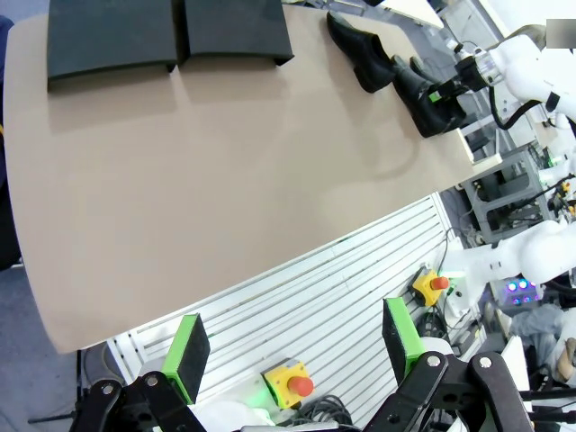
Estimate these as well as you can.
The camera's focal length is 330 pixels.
- depth to the surface at (245, 414) (centimetres): 51.1
- the surface at (340, 259) vs the surface at (94, 302) farther: surface at (340, 259)
- distant one of the surface at (152, 220), the surface at (343, 67): surface at (343, 67)
